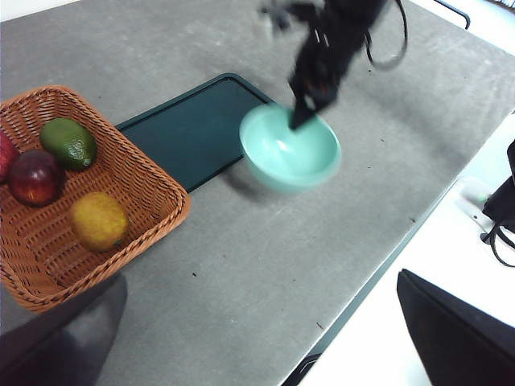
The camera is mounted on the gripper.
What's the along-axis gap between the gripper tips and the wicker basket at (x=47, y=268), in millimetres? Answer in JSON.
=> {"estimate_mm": 248}
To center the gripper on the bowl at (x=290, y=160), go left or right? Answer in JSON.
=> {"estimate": "right"}
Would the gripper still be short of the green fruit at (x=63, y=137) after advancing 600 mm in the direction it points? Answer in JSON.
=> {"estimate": false}
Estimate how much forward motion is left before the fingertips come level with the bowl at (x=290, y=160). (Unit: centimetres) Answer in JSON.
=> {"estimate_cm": 38.0}
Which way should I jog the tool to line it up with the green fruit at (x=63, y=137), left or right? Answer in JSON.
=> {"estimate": "left"}
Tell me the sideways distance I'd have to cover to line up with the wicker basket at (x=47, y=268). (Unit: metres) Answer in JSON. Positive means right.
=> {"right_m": -0.241}
